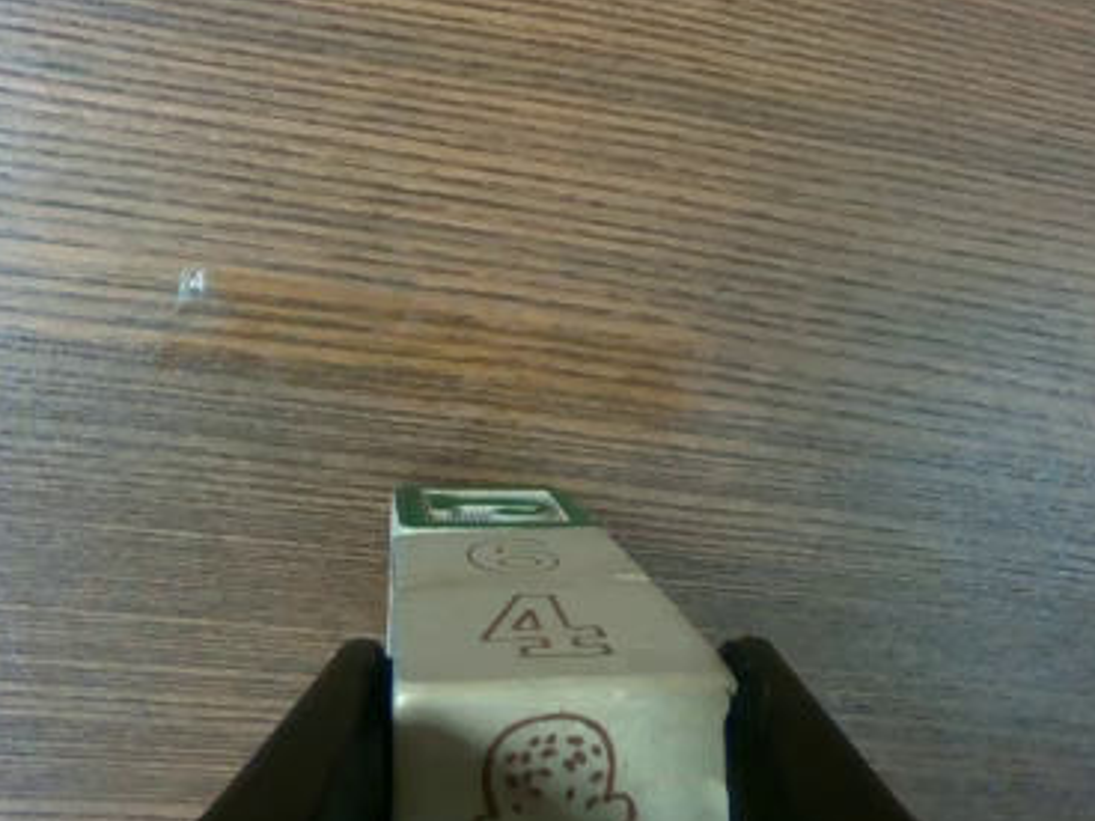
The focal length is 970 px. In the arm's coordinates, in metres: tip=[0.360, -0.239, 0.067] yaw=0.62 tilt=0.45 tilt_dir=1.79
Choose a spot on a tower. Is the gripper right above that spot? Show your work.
Tower: pixel (537, 739)
Where the gripper would land: (551, 695)
Offset right in the picture ≈ -0.004 m
Offset up in the picture ≈ 0.002 m
Picture right, in the arm's axes = (cos(yaw), sin(yaw)) = (cos(0.62), sin(0.62)) = (0.814, 0.581)
Picture up, in the arm's axes = (-sin(yaw), cos(yaw)) = (-0.581, 0.814)
Move = offset right · picture right + offset up · picture up = -0.004 · (0.814, 0.581) + 0.002 · (-0.581, 0.814) = (-0.004, -0.001) m
Goal = tip + move = (0.360, -0.239) + (-0.004, -0.001) = (0.356, -0.240) m
Distance to move = √((-0.004)² + (-0.001)²) = 0.004 m
Lined up (within 0.02 m)? 0.004 < 0.02, so yes
